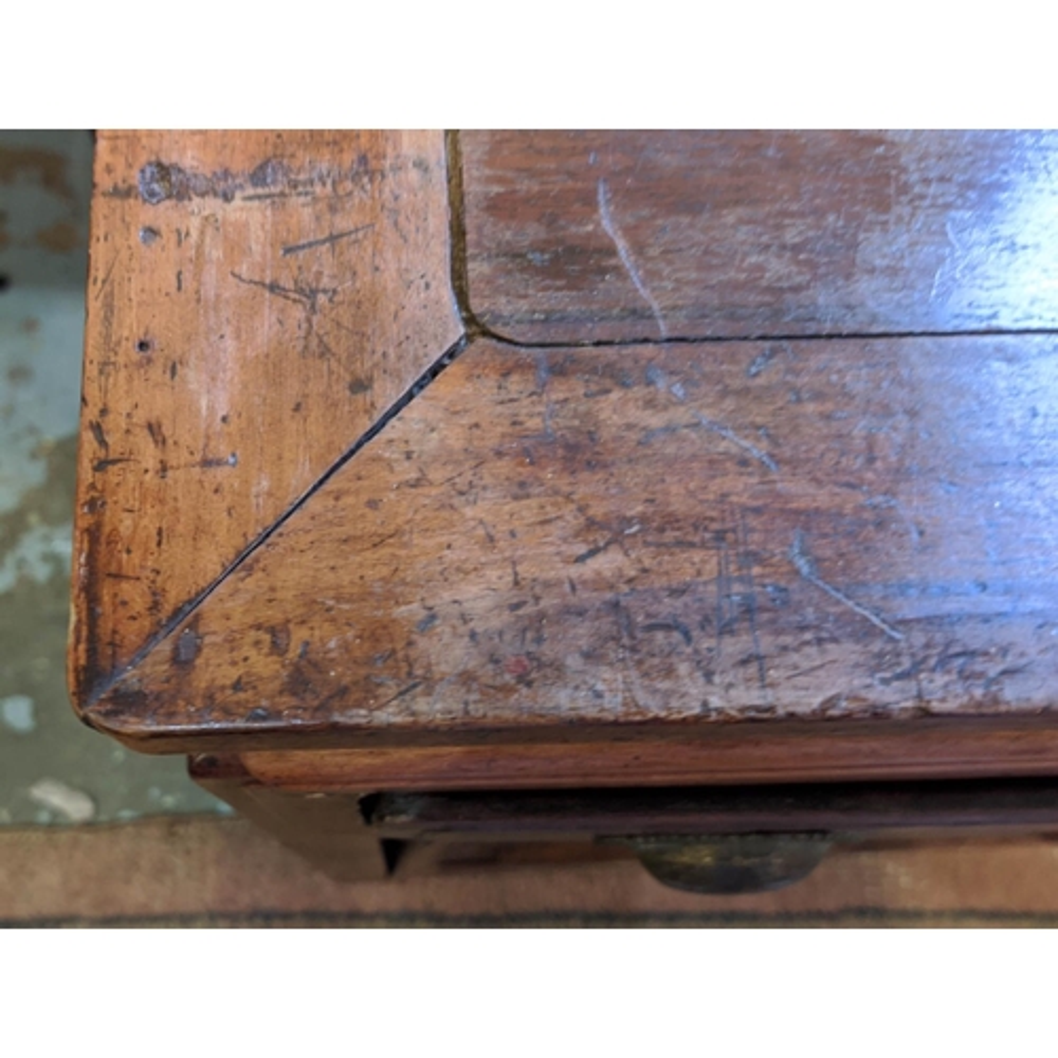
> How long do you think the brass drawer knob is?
About 7.5 cm.
